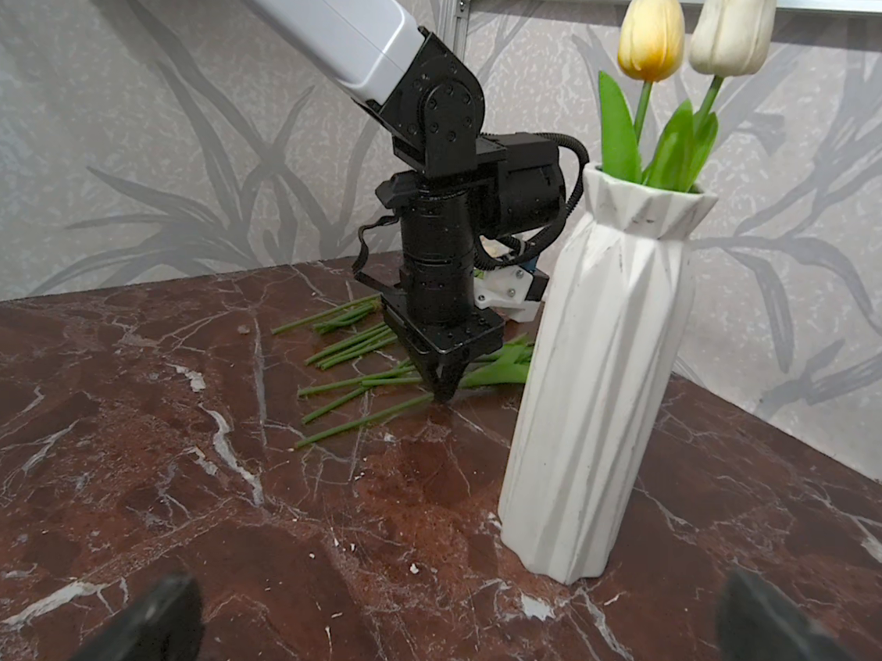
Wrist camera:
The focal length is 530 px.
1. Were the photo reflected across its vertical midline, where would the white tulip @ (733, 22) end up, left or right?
left
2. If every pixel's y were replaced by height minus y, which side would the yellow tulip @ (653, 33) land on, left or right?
right
